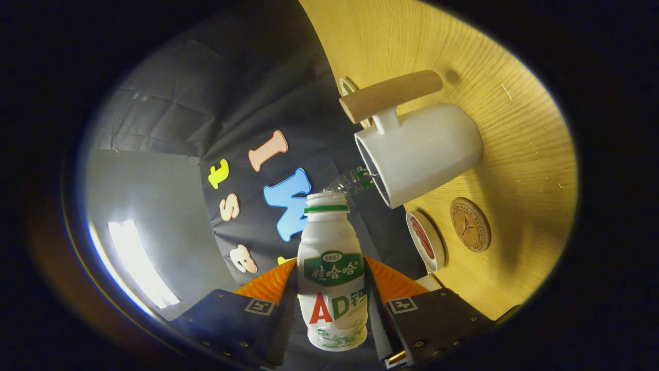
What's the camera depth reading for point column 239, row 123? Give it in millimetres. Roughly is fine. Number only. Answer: 921
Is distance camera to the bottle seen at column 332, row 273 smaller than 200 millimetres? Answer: Yes.
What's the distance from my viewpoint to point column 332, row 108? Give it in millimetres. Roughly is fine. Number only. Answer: 826
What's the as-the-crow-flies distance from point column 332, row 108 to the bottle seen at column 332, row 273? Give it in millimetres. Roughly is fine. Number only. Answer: 935
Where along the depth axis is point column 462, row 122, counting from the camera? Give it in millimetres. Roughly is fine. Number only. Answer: 116
